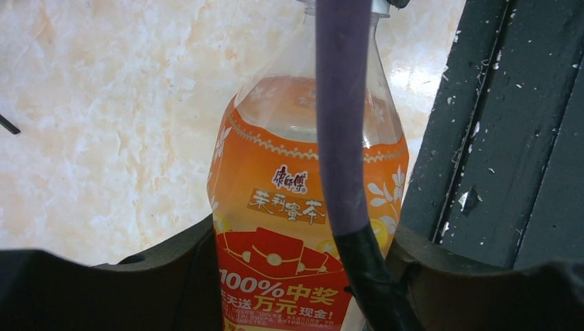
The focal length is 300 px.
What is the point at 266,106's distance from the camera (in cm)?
8.8

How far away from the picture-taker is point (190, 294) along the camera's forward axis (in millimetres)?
80

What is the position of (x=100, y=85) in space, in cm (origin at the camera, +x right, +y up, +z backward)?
(-22.4, 9.2, -33.7)

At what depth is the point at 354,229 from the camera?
0.270ft

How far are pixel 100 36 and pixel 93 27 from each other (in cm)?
1.6

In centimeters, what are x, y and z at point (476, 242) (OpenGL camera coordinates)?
(15.9, -6.8, -26.2)

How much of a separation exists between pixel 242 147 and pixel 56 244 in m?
0.381

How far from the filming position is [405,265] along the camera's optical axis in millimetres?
76

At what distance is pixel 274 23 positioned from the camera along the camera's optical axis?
11.85 inches

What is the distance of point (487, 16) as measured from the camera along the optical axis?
0.269 m

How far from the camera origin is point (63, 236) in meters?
0.343

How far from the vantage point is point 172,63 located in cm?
32.1

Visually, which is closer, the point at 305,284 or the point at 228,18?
the point at 305,284

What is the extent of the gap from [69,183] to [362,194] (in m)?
0.384

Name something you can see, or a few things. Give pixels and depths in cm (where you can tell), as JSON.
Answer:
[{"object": "purple cable", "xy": [342, 124]}, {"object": "squat orange bottle", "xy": [289, 227], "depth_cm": 8.5}]

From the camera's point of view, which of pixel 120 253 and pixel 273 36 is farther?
pixel 120 253

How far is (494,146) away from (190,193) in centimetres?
29.6

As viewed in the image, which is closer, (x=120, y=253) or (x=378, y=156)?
(x=378, y=156)
